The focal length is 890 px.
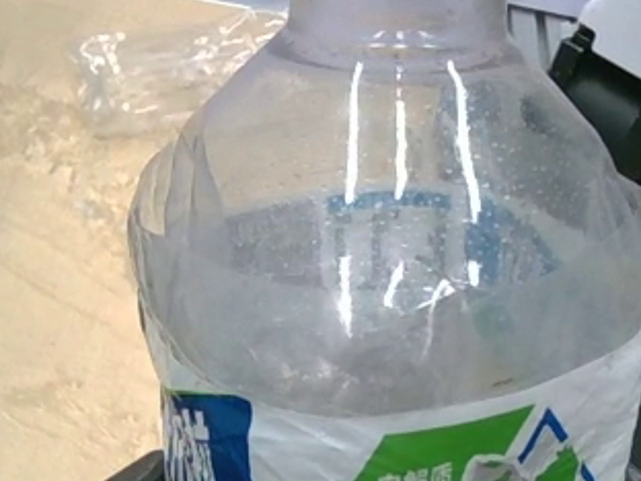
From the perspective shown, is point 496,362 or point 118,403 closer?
point 496,362

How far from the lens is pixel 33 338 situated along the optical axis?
464 millimetres

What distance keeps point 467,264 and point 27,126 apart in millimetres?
537

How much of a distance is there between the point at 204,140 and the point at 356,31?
2.1cm

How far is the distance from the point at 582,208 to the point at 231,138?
38 millimetres

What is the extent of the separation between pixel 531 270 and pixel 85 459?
0.365 m

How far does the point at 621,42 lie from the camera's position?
41.5cm

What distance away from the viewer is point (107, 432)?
1.405 feet

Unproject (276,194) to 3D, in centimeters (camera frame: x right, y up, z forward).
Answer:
(-0.4, 0.4, 9.2)

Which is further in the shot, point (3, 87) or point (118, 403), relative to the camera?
point (3, 87)

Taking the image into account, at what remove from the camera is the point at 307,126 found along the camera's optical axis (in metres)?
0.093

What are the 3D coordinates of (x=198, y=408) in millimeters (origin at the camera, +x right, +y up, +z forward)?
(-13, -18, 96)

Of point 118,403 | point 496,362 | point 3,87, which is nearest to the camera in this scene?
point 496,362

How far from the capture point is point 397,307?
8.7cm

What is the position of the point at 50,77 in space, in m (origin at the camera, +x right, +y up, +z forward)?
(-0.175, 0.106, 0.625)

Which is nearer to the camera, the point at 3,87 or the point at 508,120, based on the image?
the point at 508,120

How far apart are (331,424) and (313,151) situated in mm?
28

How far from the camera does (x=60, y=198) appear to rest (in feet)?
1.777

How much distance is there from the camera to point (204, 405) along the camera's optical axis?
0.312ft

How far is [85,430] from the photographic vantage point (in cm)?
42.7

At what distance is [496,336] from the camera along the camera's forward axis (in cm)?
8.8

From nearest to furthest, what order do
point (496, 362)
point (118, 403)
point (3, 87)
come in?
point (496, 362) < point (118, 403) < point (3, 87)

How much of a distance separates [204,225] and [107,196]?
18.28 inches
